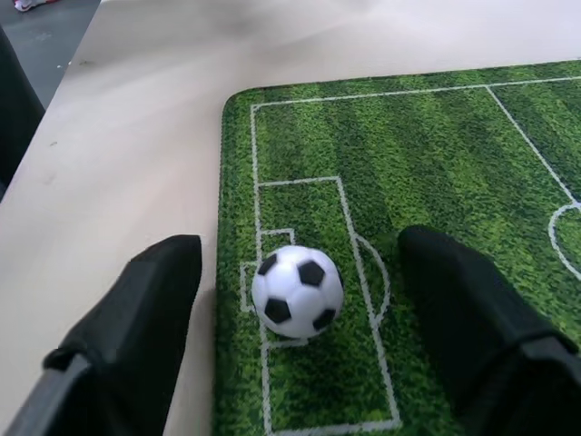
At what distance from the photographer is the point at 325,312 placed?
0.289ft

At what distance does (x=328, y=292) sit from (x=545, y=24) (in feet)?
0.710

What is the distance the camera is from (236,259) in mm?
114

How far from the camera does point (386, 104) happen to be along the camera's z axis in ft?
0.515

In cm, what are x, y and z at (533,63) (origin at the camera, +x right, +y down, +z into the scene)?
(12.2, -7.6, 17.5)

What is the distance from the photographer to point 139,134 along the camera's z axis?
0.159 m

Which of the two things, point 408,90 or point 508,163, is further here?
point 408,90

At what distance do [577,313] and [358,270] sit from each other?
6.0 centimetres

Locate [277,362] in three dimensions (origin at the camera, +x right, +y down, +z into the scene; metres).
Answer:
(-0.002, 0.038, 0.094)

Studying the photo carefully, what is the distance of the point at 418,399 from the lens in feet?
0.283

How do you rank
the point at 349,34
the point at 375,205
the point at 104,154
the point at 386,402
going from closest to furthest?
the point at 386,402
the point at 375,205
the point at 104,154
the point at 349,34

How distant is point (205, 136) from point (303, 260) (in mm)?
89

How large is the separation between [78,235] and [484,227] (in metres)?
0.139

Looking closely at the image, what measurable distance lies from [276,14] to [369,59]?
0.260 feet

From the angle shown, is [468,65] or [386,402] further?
[468,65]

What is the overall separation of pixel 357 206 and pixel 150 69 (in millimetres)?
143

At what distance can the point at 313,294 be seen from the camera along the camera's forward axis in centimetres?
8.7

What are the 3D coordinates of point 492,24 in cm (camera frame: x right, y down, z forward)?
(11.9, -11.1, 20.4)

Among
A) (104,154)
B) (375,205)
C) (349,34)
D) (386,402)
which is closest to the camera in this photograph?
(386,402)

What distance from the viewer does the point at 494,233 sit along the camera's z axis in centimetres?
11.3

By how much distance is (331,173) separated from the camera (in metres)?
0.133

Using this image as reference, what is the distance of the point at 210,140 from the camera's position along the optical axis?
0.504 ft

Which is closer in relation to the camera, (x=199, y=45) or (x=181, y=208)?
(x=181, y=208)
